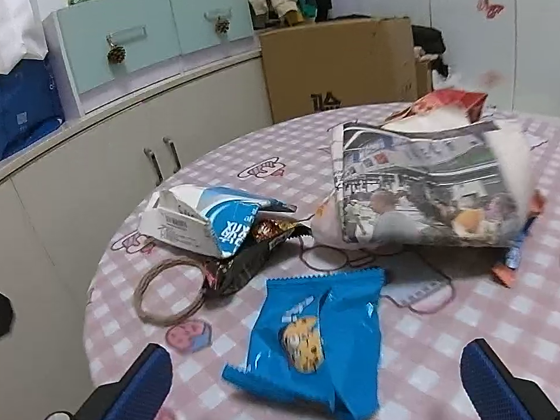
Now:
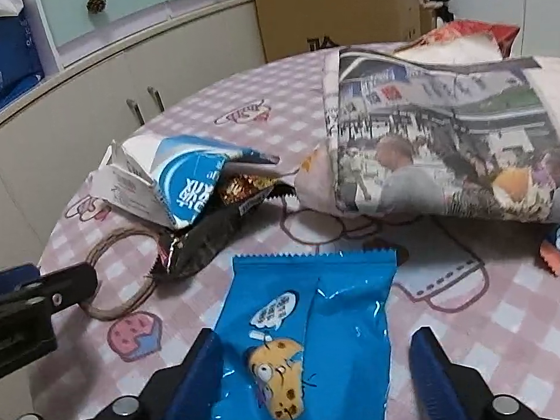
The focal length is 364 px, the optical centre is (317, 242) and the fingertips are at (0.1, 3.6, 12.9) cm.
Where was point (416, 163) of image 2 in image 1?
[397, 208]
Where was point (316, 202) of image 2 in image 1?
[327, 239]
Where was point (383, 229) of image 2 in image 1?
[377, 259]
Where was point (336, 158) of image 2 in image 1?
[342, 206]
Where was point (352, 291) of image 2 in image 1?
[353, 295]
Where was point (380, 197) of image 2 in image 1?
[372, 232]
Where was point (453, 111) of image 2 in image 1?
[427, 169]
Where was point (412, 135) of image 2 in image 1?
[395, 190]
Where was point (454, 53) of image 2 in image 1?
[431, 122]
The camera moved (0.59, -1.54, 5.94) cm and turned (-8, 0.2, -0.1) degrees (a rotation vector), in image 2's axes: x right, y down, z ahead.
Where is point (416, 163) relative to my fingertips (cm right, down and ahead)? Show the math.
Same point in image 1: (397, 208)
Lens distortion: too large to triangulate
Estimated depth ≈ 12.9 cm
Right of the camera ≈ 3.7 cm
Down from the camera ≈ -3.0 cm
From the fingertips = (right, down, depth) − fingertips = (3.7, -3.0, 12.9) − (0.1, 3.6, 12.9) = (3.6, -6.6, 0.0) cm
Between the fingers? no
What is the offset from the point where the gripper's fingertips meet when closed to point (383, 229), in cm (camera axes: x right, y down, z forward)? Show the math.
Same point in image 1: (377, 259)
Lens distortion: small
Corrected for the turn = (377, 259) rotated by (8, -0.2, 0.1) degrees = (376, 208)
Parallax in y = 208 − 229 = -21 px
Pixels from centre = 208 − 242 = -34 px
Depth = (focal length × move down − pixels from centre × move ahead) ÷ parallax = (364 × (-1.54) − (-34) × 5.94) ÷ (-21) = (-560.56 − (-201.96)) ÷ (-21) = -358.6 ÷ (-21) = 17.1 cm
Right of the camera = (x − centre x) × depth ÷ focal length = (383 − 317) × 17.1 ÷ 364 = 3.1 cm
Down from the camera = (y − centre y) × depth ÷ focal length = (229 − 242) × 17.1 ÷ 364 = -0.6 cm
From the fingertips = (right, down, depth) − fingertips = (3.1, -0.6, 17.1) − (0.1, 3.6, 12.9) = (3.0, -4.2, 4.2) cm
Between the fingers? no
